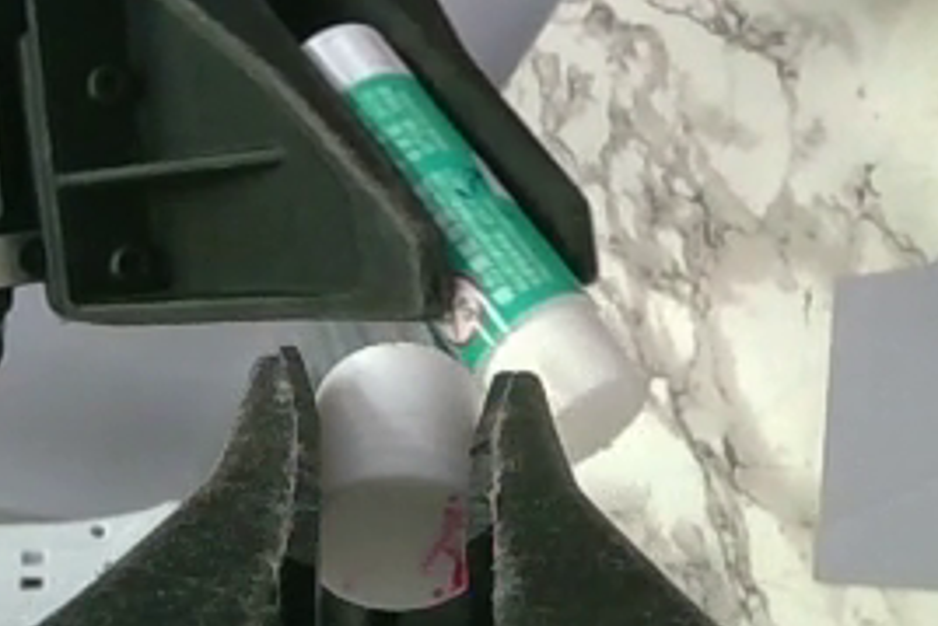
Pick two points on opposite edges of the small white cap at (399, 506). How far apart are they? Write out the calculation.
Real size: about 2.8 cm
Endpoints: (399, 344), (399, 610)
Apparent size = 610 - 344 = 266 px
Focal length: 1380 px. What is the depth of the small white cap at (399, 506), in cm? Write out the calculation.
Distance = focal length * real size / apparent size = 1380 * 2.8 / 266 = 14.5 cm
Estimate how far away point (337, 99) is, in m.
0.197
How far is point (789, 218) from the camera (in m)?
0.549
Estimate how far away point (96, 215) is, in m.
0.227
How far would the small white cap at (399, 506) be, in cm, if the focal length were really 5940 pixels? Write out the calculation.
Distance = focal length * real size / apparent size = 5940 * 2.8 / 266 = 62.5 cm
